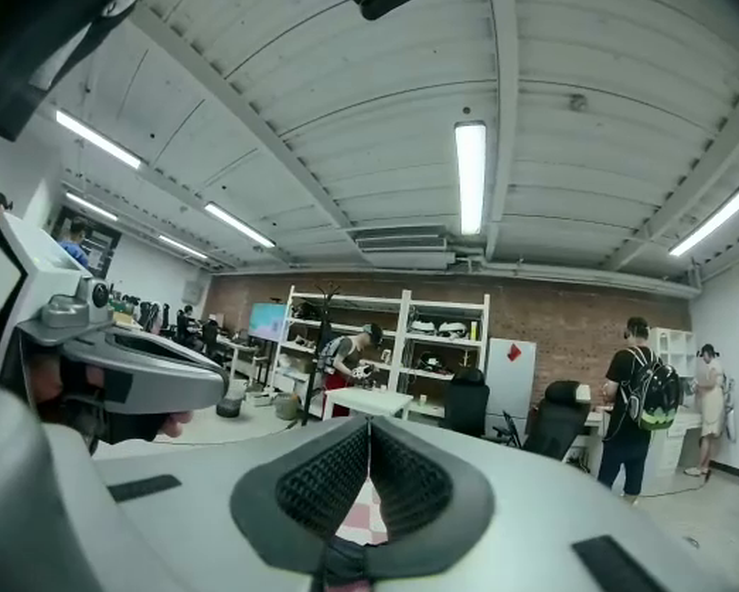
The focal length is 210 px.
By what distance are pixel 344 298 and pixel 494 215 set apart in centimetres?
221.7

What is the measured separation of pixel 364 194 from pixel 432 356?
7.077ft

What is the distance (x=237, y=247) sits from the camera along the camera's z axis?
463.7 cm

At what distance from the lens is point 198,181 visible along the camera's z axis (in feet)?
8.210

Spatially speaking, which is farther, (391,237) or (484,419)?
(391,237)

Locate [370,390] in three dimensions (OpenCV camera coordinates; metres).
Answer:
(0.007, 0.994, 2.137)

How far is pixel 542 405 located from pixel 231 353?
5.350 metres

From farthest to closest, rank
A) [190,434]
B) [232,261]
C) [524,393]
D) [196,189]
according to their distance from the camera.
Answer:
[232,261] > [196,189] > [524,393] > [190,434]

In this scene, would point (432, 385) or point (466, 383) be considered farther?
point (432, 385)

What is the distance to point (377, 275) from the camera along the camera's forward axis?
3.839m

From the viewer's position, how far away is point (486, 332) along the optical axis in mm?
2227

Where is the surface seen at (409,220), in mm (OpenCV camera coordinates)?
(533, -1012, 2774)

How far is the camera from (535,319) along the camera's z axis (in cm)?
260.9

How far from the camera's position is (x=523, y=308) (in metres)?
2.728

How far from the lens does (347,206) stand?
278.4cm

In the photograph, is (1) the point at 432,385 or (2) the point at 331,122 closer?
(2) the point at 331,122

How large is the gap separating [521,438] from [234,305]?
21.595 ft

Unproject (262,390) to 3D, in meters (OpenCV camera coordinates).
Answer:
(-1.943, 1.680, 3.435)

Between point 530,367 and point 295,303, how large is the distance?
382.2 cm

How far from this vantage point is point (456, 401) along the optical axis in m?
1.940

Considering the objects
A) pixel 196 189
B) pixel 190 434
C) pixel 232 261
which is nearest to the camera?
pixel 190 434

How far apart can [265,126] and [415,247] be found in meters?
2.220

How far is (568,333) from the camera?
7.740 feet
